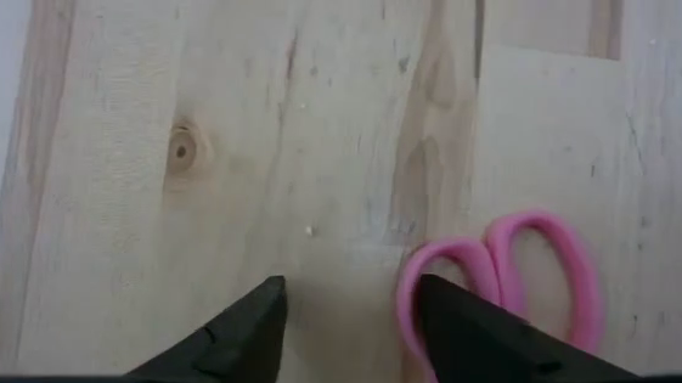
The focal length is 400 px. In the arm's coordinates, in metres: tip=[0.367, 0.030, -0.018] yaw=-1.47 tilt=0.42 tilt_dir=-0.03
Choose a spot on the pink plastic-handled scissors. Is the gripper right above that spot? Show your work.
Pink plastic-handled scissors: pixel (508, 286)
Spot straight below the gripper: (353, 291)
Error right in the image ≈ 0.041 m
Error up in the image ≈ 0.002 m
Image right, in the arm's axes = (cos(yaw), sin(yaw)) = (cos(-1.47), sin(-1.47)) = (0.101, -0.995)
Image up, in the arm's axes = (-sin(yaw), cos(yaw)) = (0.995, 0.101)
Move = error right · image right + error up · image up = 0.041 · (0.101, -0.995) + 0.002 · (0.995, 0.101) = (0.006, -0.041) m
Goal = tip + move = (0.367, 0.030) + (0.006, -0.041) = (0.373, -0.011) m
Length of the move = √(0.006² + (-0.041)²) = 0.041 m
Lined up (within 0.02 m)? 0.041 ≥ 0.02, so no
